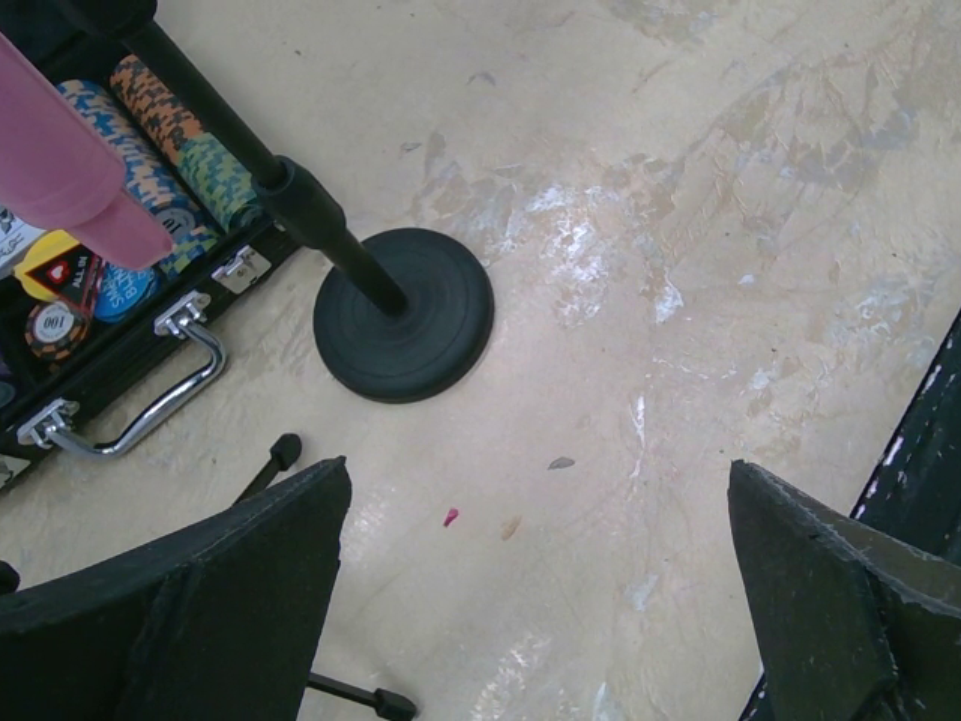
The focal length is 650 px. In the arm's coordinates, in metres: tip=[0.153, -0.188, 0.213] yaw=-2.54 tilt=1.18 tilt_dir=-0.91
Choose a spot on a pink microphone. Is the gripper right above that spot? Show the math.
Pink microphone: at (12, 138)
Where the gripper would land: (612, 537)
Error right in the image ≈ -0.128 m
Error up in the image ≈ 0.081 m
Image right, in the arm's axes = (cos(yaw), sin(yaw)) = (cos(-2.54), sin(-2.54)) = (-0.824, -0.566)
Image up, in the arm's axes = (-sin(yaw), cos(yaw)) = (0.566, -0.824)
Move = error right × image right + error up × image up = -0.128 × (-0.824, -0.566) + 0.081 × (0.566, -0.824) = (0.151, 0.006) m
Goal = tip + move = (0.153, -0.188) + (0.151, 0.006) = (0.304, -0.182) m
Distance to move = √(0.151² + 0.006²) = 0.151 m
Lined up (within 0.02 m)? 0.151 ≥ 0.02, so no
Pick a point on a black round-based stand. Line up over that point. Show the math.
Black round-based stand: at (397, 356)
Where the gripper would land: (612, 537)
Error right in the image ≈ -0.119 m
Error up in the image ≈ 0.100 m
Image right, in the arm's axes = (cos(yaw), sin(yaw)) = (cos(-2.54), sin(-2.54)) = (-0.824, -0.566)
Image up, in the arm's axes = (-sin(yaw), cos(yaw)) = (0.566, -0.824)
Move = error right × image right + error up × image up = -0.119 × (-0.824, -0.566) + 0.100 × (0.566, -0.824) = (0.155, -0.015) m
Goal = tip + move = (0.153, -0.188) + (0.155, -0.015) = (0.308, -0.203) m
Distance to move = √(0.155² + (-0.015)²) = 0.156 m
Lined up to begin with (within 0.02 m)? 0.156 ≥ 0.02, so no
